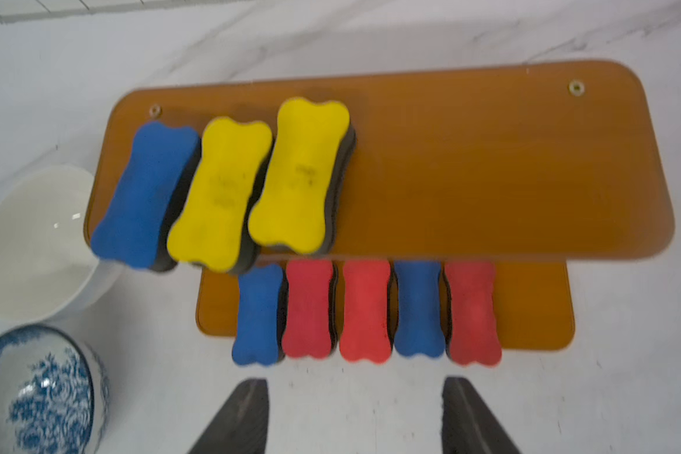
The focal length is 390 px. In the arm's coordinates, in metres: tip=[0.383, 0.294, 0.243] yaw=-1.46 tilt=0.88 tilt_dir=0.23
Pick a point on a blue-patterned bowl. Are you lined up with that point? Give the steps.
Blue-patterned bowl: pixel (27, 405)
Where the gripper would land if lowered straight down: (398, 372)
Gap right in the image: about -0.301 m
Gap up in the image: about -0.028 m
Image right, in the arm's axes = (cos(yaw), sin(yaw)) = (cos(-1.46), sin(-1.46)) = (0.111, -0.994)
Image up, in the arm's axes = (-sin(yaw), cos(yaw)) = (0.994, 0.111)
Move = gap right * image right + gap up * image up = -0.301 * (0.111, -0.994) + (-0.028) * (0.994, 0.111) = (-0.061, 0.296) m
New position = tip + move = (0.383, 0.294) + (-0.061, 0.296) = (0.322, 0.590) m
Length of the move = sqrt((-0.061)^2 + 0.296^2) = 0.302 m
Lined up (within 0.02 m)? 0.302 >= 0.02, so no
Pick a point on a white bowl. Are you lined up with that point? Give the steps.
White bowl: pixel (43, 276)
Where the gripper would land if lowered straight down: (398, 372)
Gap right in the image: about -0.318 m
Gap up in the image: about 0.070 m
Image right, in the arm's axes = (cos(yaw), sin(yaw)) = (cos(-1.46), sin(-1.46)) = (0.111, -0.994)
Image up, in the arm's axes = (-sin(yaw), cos(yaw)) = (0.994, 0.111)
Move = gap right * image right + gap up * image up = -0.318 * (0.111, -0.994) + 0.070 * (0.994, 0.111) = (0.034, 0.324) m
New position = tip + move = (0.383, 0.294) + (0.034, 0.324) = (0.417, 0.618) m
Length of the move = sqrt(0.034^2 + 0.324^2) = 0.326 m
Lined up (within 0.02 m)? 0.326 >= 0.02, so no
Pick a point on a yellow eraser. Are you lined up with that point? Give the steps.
Yellow eraser: pixel (207, 240)
Where the gripper would land if lowered straight down: (398, 372)
Gap right in the image: about -0.080 m
Gap up in the image: about 0.056 m
Image right, in the arm's axes = (cos(yaw), sin(yaw)) = (cos(-1.46), sin(-1.46)) = (0.111, -0.994)
Image up, in the arm's axes = (-sin(yaw), cos(yaw)) = (0.994, 0.111)
Move = gap right * image right + gap up * image up = -0.080 * (0.111, -0.994) + 0.056 * (0.994, 0.111) = (0.047, 0.086) m
New position = tip + move = (0.383, 0.294) + (0.047, 0.086) = (0.430, 0.380) m
Length of the move = sqrt(0.047^2 + 0.086^2) = 0.098 m
Lined up (within 0.02 m)? 0.098 >= 0.02, so no
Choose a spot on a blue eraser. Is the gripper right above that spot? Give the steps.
Blue eraser: pixel (129, 238)
Where the gripper would land if lowered straight down: (398, 372)
Gap right in the image: about -0.120 m
Gap up in the image: about 0.058 m
Image right, in the arm's axes = (cos(yaw), sin(yaw)) = (cos(-1.46), sin(-1.46)) = (0.111, -0.994)
Image up, in the arm's axes = (-sin(yaw), cos(yaw)) = (0.994, 0.111)
Move = gap right * image right + gap up * image up = -0.120 * (0.111, -0.994) + 0.058 * (0.994, 0.111) = (0.044, 0.126) m
New position = tip + move = (0.383, 0.294) + (0.044, 0.126) = (0.427, 0.420) m
Length of the move = sqrt(0.044^2 + 0.126^2) = 0.133 m
Lined up (within 0.02 m)? 0.133 >= 0.02, so no
